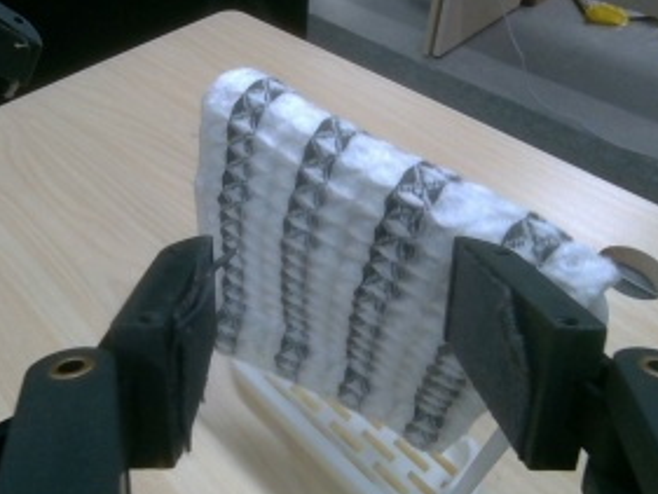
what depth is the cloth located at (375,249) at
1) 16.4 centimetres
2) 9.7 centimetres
1
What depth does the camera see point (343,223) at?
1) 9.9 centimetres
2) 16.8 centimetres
2
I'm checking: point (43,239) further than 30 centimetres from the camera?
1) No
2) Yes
2
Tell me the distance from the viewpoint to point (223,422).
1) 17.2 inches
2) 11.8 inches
2
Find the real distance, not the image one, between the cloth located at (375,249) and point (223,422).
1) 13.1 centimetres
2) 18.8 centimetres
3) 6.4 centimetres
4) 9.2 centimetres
2
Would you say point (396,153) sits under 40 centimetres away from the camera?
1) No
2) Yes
2
